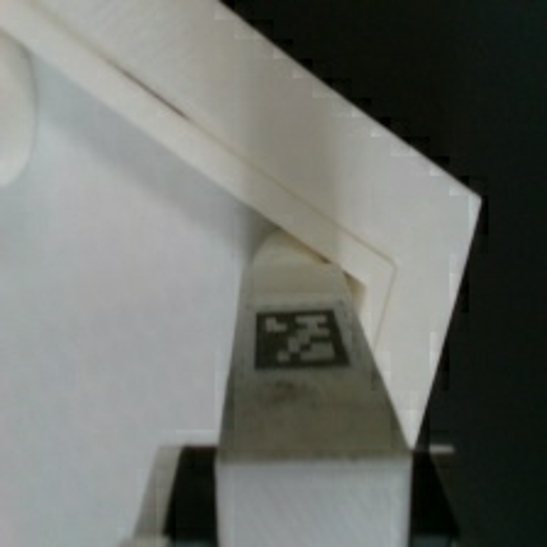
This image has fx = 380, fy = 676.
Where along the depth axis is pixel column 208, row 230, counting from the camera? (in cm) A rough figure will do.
Maybe 14cm.
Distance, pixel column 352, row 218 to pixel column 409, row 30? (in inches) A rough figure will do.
About 2in, straight-line.
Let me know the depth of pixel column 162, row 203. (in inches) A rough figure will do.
Estimated at 6in.
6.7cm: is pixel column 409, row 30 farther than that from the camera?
yes
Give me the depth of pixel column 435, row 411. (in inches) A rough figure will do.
It's about 6in away.
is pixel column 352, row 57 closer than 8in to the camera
yes
